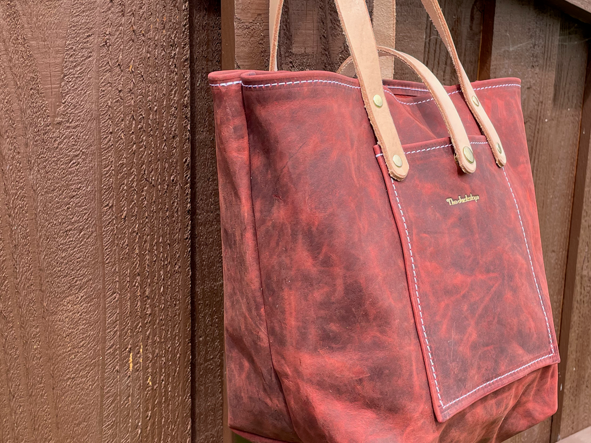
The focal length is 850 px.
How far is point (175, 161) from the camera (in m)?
0.699
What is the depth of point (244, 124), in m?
0.600
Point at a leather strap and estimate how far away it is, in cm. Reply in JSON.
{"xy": [359, 33], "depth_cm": 61.6}
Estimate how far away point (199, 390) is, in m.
0.749
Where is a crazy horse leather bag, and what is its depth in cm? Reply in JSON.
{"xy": [379, 241], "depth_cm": 59.4}
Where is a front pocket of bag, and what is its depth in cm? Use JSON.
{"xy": [469, 275], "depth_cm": 65.0}
